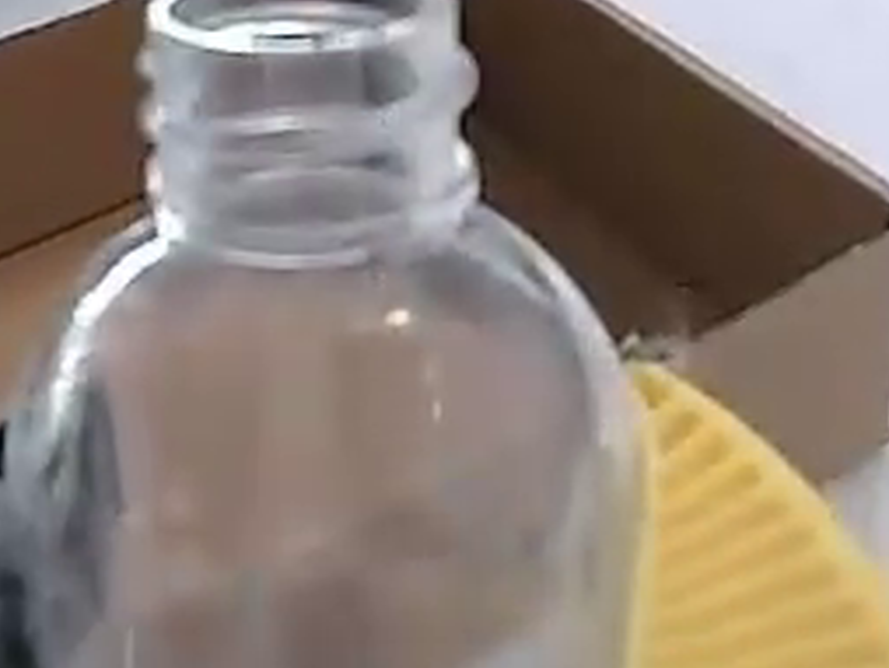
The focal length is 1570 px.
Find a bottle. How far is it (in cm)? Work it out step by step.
Pixel: (327, 491)
Edge pixels: (15, 454), (635, 454)
Apparent span = 635 - 15 = 620 px
True span ≈ 4.1 cm
Depth = focal length × true span / apparent span = 1570 × 4.1 / 620 = 10.4 cm
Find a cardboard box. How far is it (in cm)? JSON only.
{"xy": [708, 222], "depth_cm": 29.2}
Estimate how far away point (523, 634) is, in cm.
9.6
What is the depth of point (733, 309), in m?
0.29
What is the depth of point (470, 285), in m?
0.10
